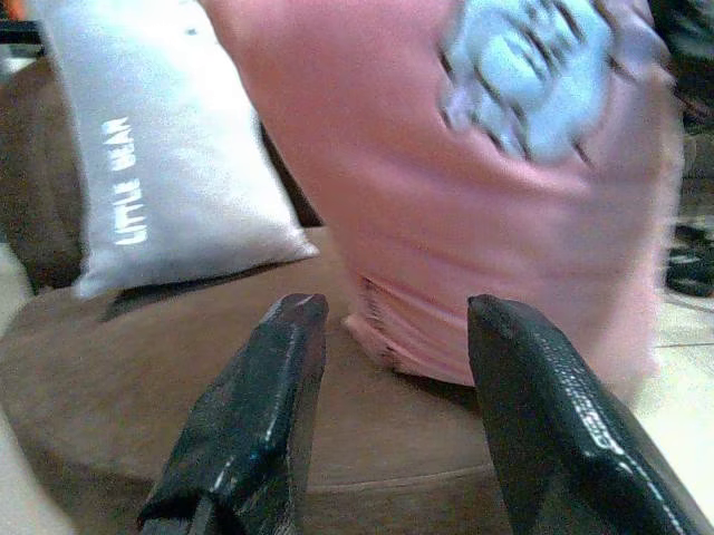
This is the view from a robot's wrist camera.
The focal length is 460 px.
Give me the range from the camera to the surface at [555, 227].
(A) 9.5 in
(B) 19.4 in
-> (A)
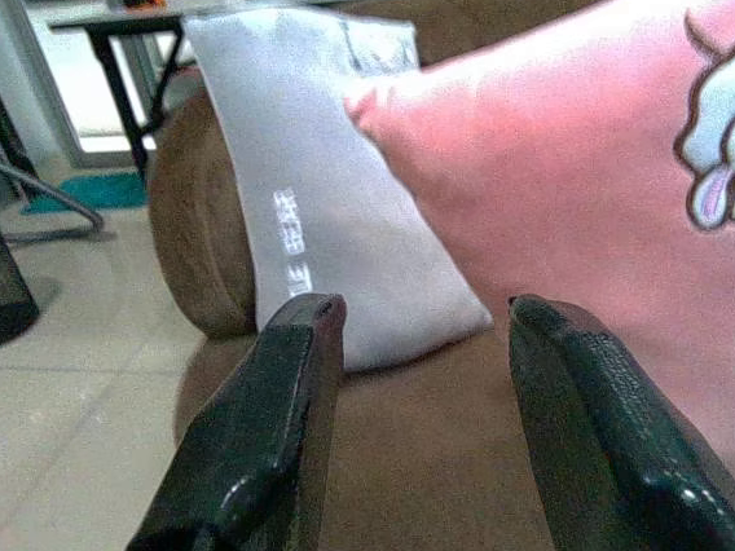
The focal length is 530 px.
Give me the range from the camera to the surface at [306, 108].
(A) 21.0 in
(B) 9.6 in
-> (A)
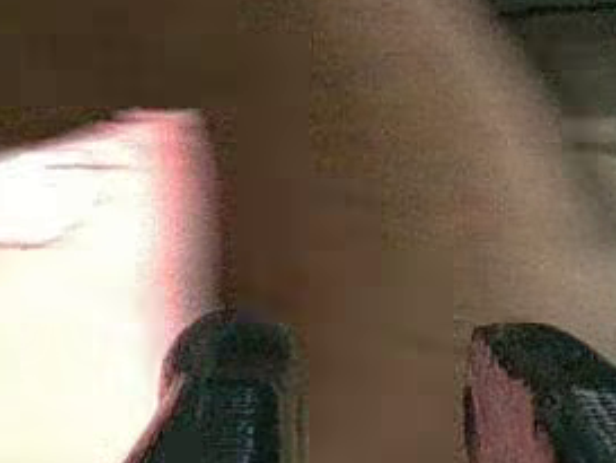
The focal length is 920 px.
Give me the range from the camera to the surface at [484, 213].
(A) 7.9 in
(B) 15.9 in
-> (B)
